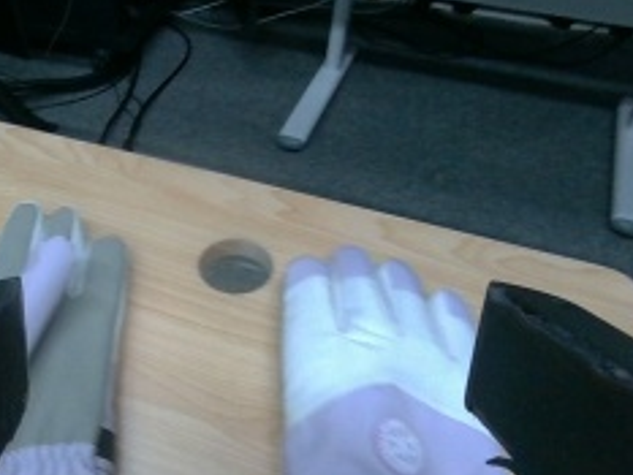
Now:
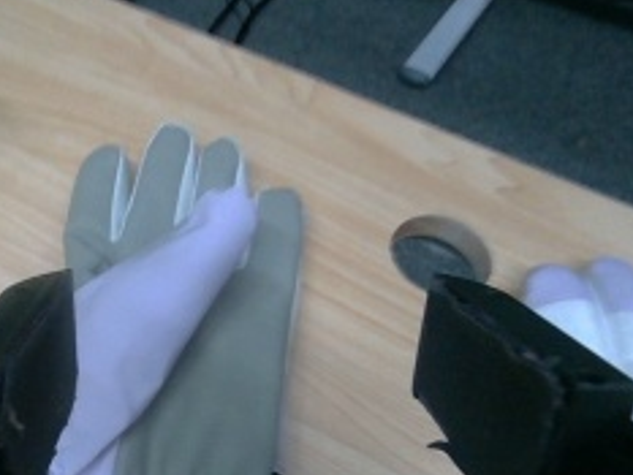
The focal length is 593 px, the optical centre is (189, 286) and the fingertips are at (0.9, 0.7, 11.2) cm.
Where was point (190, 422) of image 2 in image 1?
[39, 404]
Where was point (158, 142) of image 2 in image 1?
[14, 217]
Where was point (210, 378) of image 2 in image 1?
[51, 373]
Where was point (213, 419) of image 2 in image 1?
[54, 399]
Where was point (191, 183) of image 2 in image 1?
[39, 242]
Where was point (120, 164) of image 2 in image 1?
out of view
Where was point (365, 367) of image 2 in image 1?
[180, 352]
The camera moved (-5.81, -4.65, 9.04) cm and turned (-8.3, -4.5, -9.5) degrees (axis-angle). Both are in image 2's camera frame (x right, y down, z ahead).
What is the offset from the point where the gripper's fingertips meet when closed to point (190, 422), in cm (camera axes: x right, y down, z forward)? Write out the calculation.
Match in image 1: (39, 404)
Lens distortion: small
Without the rotation = (39, 404) rotated by (8.3, 4.5, 9.5) degrees = (80, 294)
Disparity in y = 294 − 422 = -128 px
Pixels from centre = 294 − 286 = 8 px
Depth = (focal length × move down − pixels from centre × move ahead) / disparity = (593 × (-4.65) − 8 × 9.04) / (-128) = (-2757.45 − 72.32) / (-128) = -2829.77 / (-128) = 22.1 cm
Right of the camera = (x − centre x) × depth / focal length = (190 − 189) × 22.1 / 593 = 0.0 cm
Down from the camera = (y − centre y) × depth / focal length = (422 − 286) × 22.1 / 593 = 5.1 cm
Offset = (right, down, depth) − fingertips = (0.0, 5.1, 22.1) − (0.9, 0.7, 11.2) = (-0.9, 4.4, 10.9) cm
If I closed now, would that point be between the fingertips? no
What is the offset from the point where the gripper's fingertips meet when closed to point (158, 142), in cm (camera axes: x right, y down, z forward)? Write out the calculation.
Match in image 1: (14, 217)
Lens distortion: small
Without the rotation = (14, 217) rotated by (8.3, 4.5, 9.5) degrees = (80, 106)
Disparity in x = 80 − 158 = -78 px
Pixels from centre = 80 − 189 = -109 px
Depth = (focal length × move right − pixels from centre × move ahead) / disparity = (593 × (-5.81) − (-109) × 9.04) / (-78) = (-3445.33 − (-985.36)) / (-78) = -2459.97 / (-78) = 31.5 cm
Right of the camera = (x − centre x) × depth / focal length = (158 − 189) × 31.5 / 593 = -1.6 cm
Down from the camera = (y − centre y) × depth / focal length = (142 − 286) × 31.5 / 593 = -7.6 cm
Offset = (right, down, depth) − fingertips = (-1.6, -7.6, 31.5) − (0.9, 0.7, 11.2) = (-2.5, -8.3, 20.3) cm
If I closed now, would that point be between the fingertips? no
